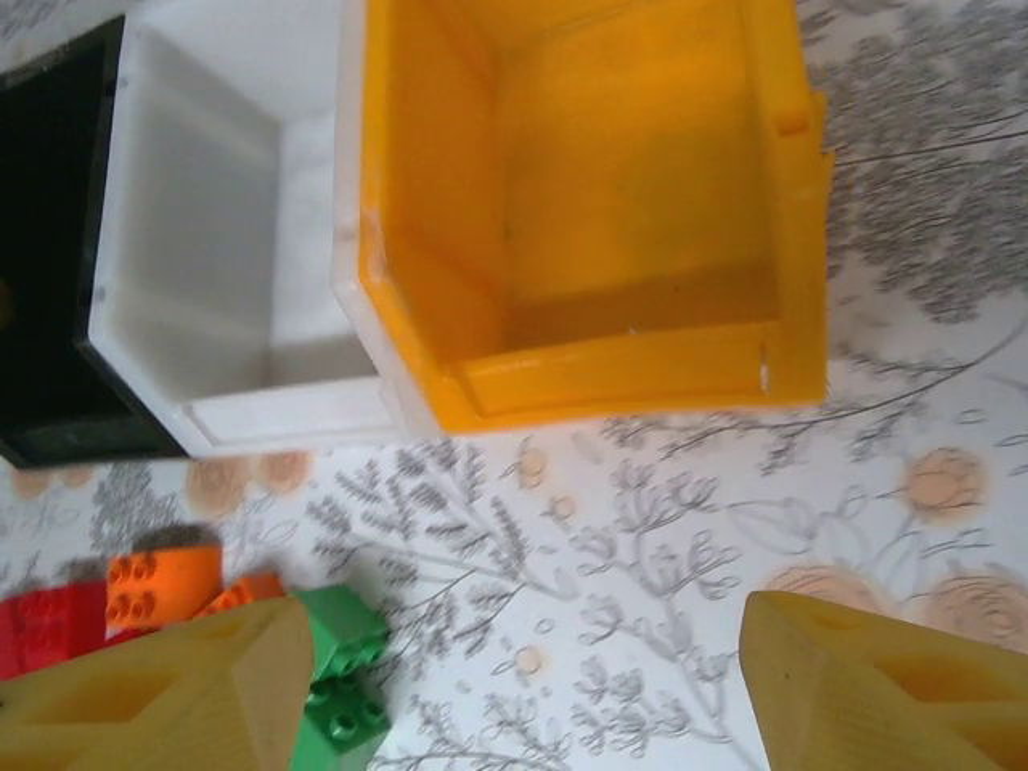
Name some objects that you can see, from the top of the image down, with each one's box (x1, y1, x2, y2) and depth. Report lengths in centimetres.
1. yellow plastic bin: [360, 0, 832, 430], 24.3 cm
2. white plastic bin: [88, 0, 437, 456], 27.1 cm
3. orange toy brick: [106, 546, 222, 628], 27.3 cm
4. red toy brick: [13, 581, 106, 673], 29.7 cm
5. green toy brick: [296, 585, 389, 683], 22.4 cm
6. green toy brick: [291, 675, 390, 771], 21.5 cm

